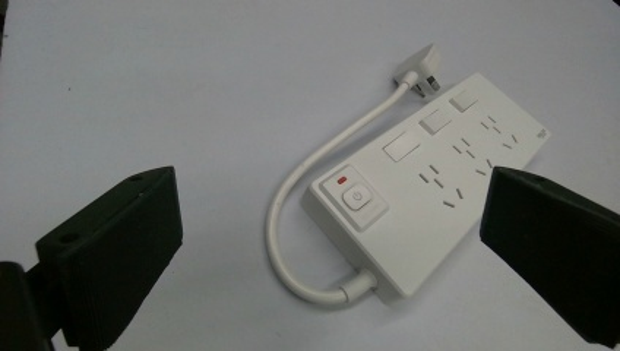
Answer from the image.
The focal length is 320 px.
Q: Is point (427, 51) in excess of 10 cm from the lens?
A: yes
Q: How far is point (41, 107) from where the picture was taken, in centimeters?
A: 20.2 cm
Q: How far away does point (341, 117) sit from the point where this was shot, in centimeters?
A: 25.7 cm
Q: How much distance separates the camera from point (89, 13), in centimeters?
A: 25.0 cm
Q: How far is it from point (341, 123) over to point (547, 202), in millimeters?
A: 189 mm
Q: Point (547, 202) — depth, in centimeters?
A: 7.4 cm
